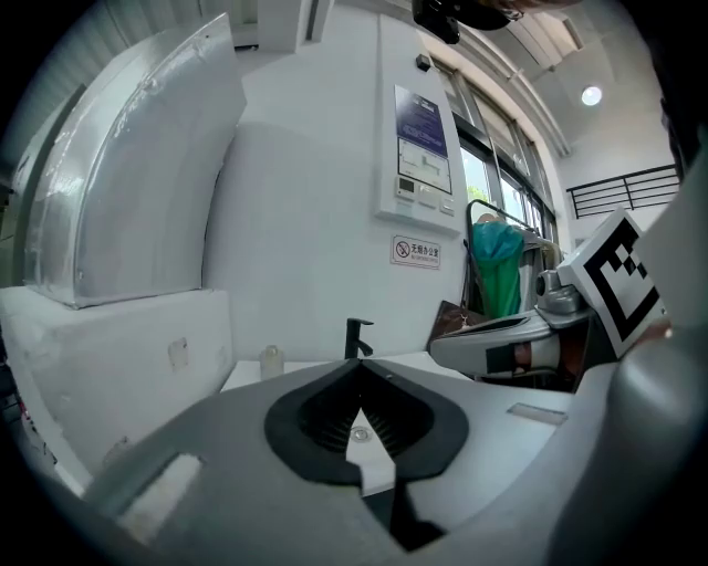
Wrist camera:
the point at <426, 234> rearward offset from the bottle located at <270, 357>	272 millimetres.
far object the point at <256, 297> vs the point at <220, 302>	The point at <256, 297>.
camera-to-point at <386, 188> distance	560 millimetres.
